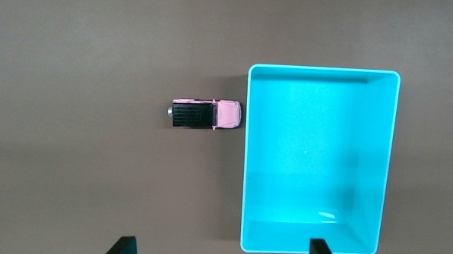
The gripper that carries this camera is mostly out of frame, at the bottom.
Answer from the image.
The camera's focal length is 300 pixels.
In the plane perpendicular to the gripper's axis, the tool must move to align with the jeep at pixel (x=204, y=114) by 5.5 cm left and 6.0 cm up.
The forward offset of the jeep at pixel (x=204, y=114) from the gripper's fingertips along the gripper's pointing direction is 35.4 cm.
